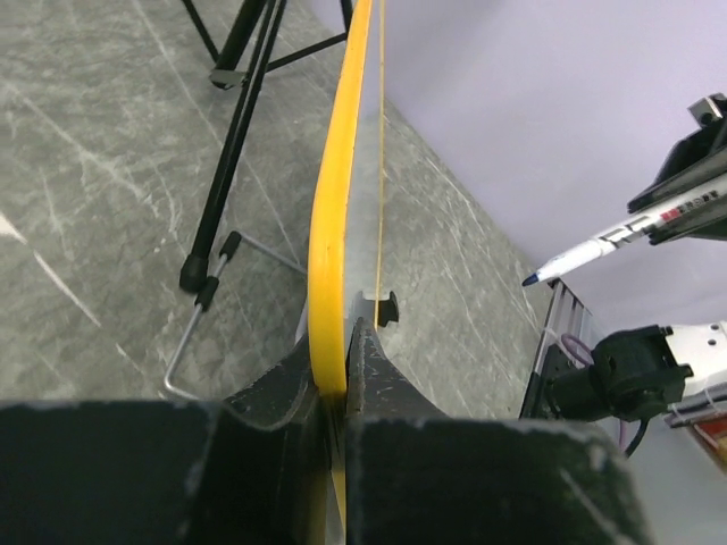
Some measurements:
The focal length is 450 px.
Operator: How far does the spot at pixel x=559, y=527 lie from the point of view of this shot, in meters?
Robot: Approximately 0.029 meters
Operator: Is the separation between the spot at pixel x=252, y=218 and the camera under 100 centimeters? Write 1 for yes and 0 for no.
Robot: 1
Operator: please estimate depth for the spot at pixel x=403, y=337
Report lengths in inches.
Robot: Approximately 17.8 inches
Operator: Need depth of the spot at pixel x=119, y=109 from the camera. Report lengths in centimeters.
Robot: Approximately 38.0 centimeters
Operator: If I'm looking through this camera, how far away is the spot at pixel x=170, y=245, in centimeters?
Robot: Approximately 34.2 centimeters
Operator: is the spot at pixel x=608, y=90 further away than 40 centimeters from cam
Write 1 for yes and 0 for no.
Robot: 1
